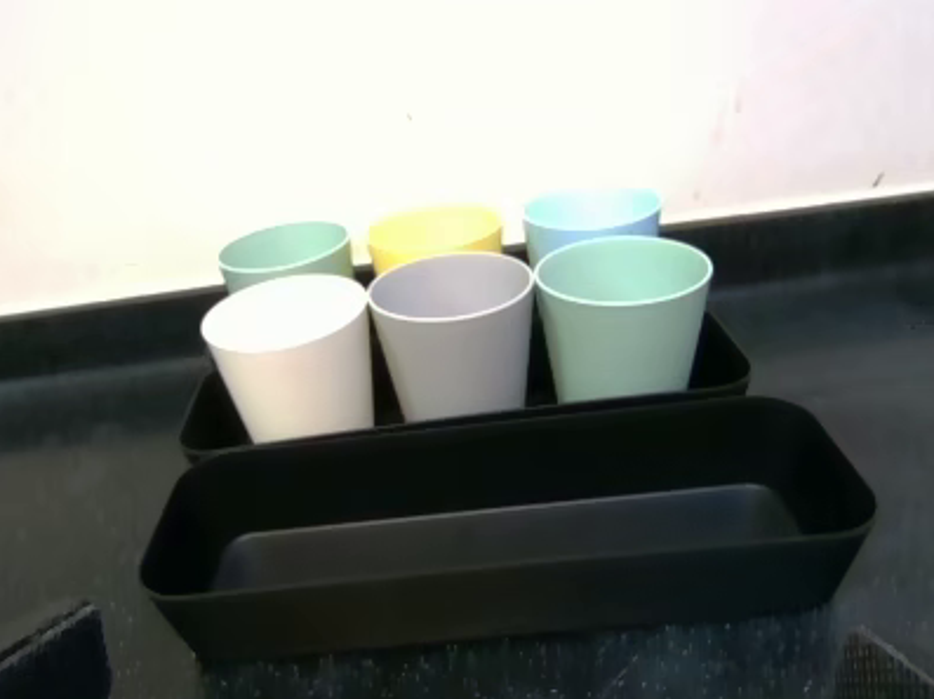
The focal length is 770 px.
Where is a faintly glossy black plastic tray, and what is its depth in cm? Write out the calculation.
Position in the image: (514, 617)
Opposite edges: (145, 557), (873, 493)
Apparent size = sqrt((873 - 145)^2 + (557 - 493)^2) = 731 px
Physical size ≈ 26.9 cm
Depth = focal length * physical size / apparent size = 770 * 26.9 / 731 = 28.3 cm
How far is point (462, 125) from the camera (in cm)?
45.8
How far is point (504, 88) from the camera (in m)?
0.445
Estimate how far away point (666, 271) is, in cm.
35.1
